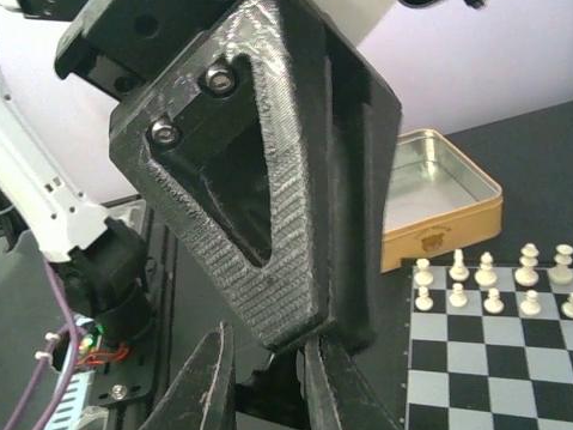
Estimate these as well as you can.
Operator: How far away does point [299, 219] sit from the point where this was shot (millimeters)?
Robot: roughly 93 mm
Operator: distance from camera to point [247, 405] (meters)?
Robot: roughly 0.094 m
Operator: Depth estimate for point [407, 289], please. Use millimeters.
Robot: roughly 502 mm
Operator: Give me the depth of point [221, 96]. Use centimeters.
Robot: roughly 11.4 cm
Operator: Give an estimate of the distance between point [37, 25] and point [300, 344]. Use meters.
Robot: roughly 0.710 m
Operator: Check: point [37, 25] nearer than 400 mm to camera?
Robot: no
